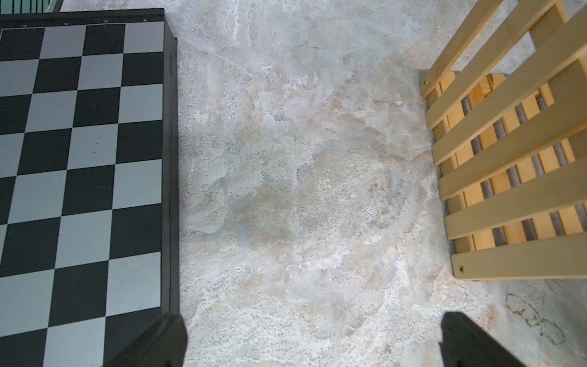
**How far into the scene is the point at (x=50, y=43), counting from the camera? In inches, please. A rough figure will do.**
around 10 in

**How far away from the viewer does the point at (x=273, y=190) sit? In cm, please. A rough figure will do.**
around 26 cm

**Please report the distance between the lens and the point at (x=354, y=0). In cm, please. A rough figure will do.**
around 35 cm

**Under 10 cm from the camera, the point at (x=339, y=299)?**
no

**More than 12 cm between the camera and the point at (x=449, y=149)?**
yes

